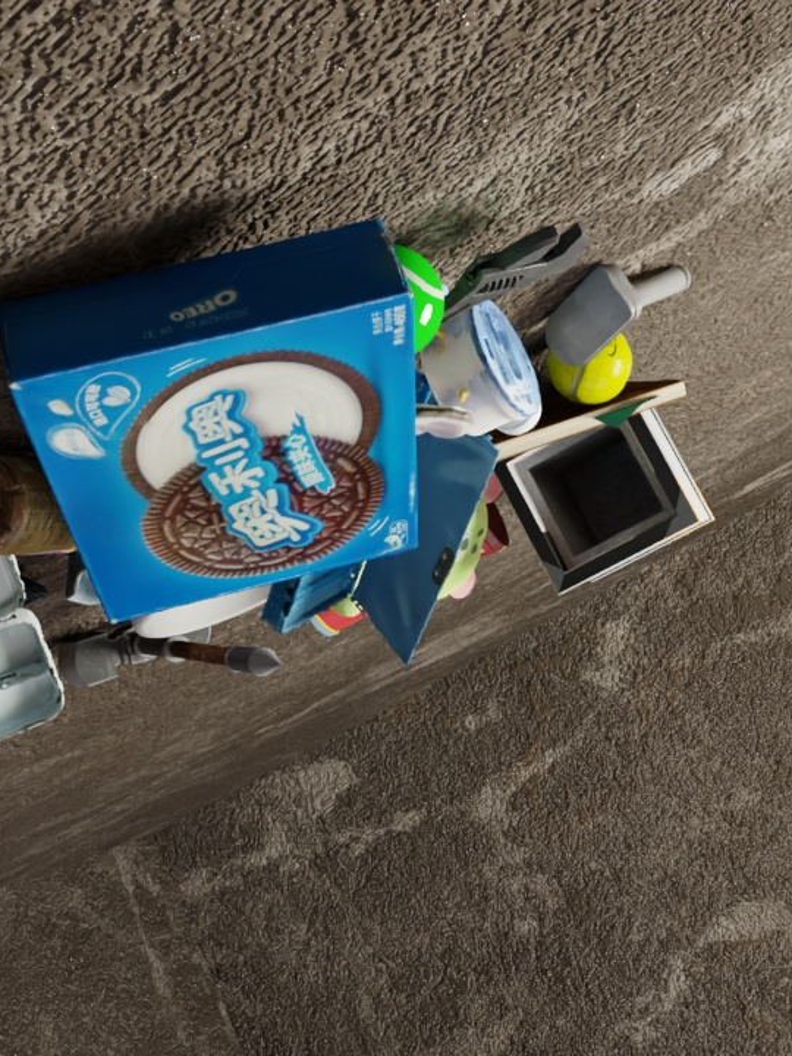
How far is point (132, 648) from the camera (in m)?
1.15
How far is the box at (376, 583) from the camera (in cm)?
100.7
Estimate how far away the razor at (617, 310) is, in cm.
100.9
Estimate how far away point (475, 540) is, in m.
1.35
